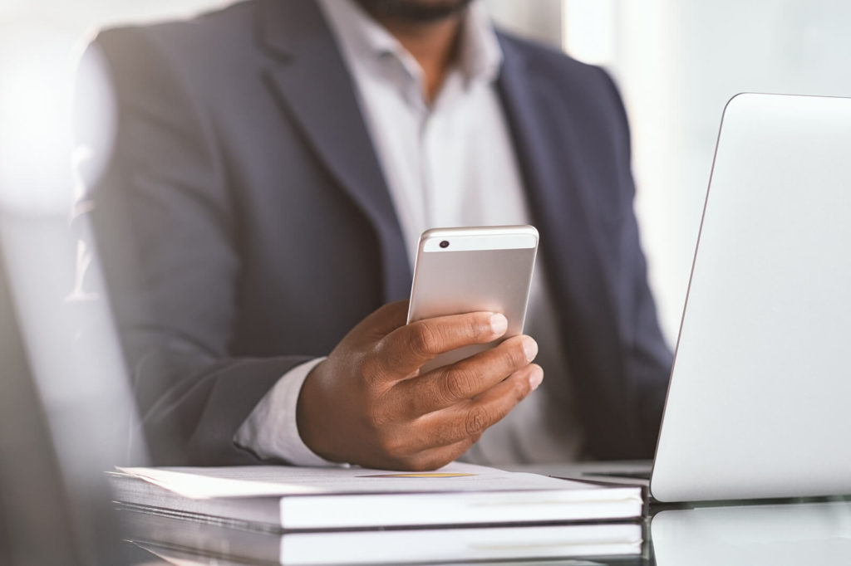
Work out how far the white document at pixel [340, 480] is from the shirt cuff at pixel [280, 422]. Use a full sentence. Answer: The distance of the white document at pixel [340, 480] from the shirt cuff at pixel [280, 422] is about 19.8 centimeters.
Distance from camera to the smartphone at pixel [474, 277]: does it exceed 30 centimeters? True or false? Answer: True
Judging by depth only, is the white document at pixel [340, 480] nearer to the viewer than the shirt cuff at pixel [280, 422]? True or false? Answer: True
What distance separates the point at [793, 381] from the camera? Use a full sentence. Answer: The point at [793, 381] is at a depth of 64.4 centimeters.
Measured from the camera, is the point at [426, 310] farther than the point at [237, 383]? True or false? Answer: False
